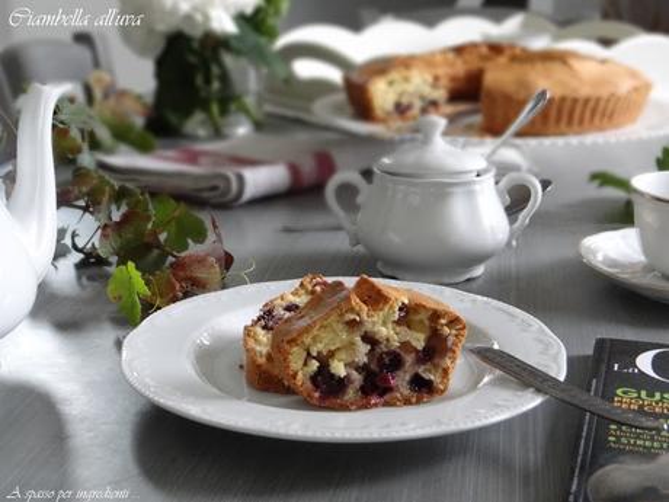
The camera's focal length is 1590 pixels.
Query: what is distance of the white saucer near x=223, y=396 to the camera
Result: 70.3cm
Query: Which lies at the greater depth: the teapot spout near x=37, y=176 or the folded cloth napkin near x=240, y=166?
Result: The folded cloth napkin
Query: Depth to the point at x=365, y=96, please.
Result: 132.6cm
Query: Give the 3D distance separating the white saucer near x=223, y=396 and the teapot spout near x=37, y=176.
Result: 16.7cm
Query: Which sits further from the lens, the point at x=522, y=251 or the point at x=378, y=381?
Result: The point at x=522, y=251
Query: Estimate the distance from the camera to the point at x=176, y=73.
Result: 132.2cm
